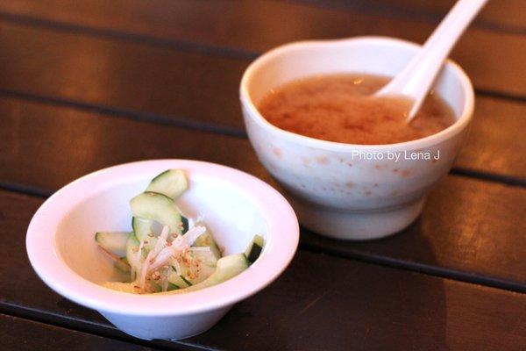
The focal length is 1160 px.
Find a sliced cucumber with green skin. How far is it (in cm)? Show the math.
Pixel: (219, 273)
Edges: (163, 294), (246, 259)
Size in pixels = √((246 - 163)² + (294 - 259)²) = 90 px
Actual size ≈ 3.9 cm
Distance = focal length · actual size / size in pixels = 1160 · 3.9 / 90 = 50.3 cm
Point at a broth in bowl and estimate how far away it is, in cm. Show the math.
Pixel: (351, 111)
Edges: (259, 103), (454, 121)
Size in pixels = √((454 - 259)² + (121 - 103)²) = 196 px
Actual size ≈ 10.0 cm
Distance = focal length · actual size / size in pixels = 1160 · 10.0 / 196 = 59.2 cm
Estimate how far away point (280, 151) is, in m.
0.54
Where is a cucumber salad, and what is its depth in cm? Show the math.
Pixel: (168, 245)
Edges: (96, 232), (245, 268)
Size in pixels = √((245 - 96)² + (268 - 232)²) = 153 px
Actual size ≈ 6.9 cm
Distance = focal length · actual size / size in pixels = 1160 · 6.9 / 153 = 52.3 cm
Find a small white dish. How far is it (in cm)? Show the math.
Pixel: (110, 212)
Edges: (29, 252), (297, 233)
Size in pixels = √((297 - 29)² + (252 - 233)²) = 269 px
Actual size ≈ 11.9 cm
Distance = focal length · actual size / size in pixels = 1160 · 11.9 / 269 = 51.3 cm
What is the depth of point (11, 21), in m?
0.79
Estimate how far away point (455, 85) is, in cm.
59.6
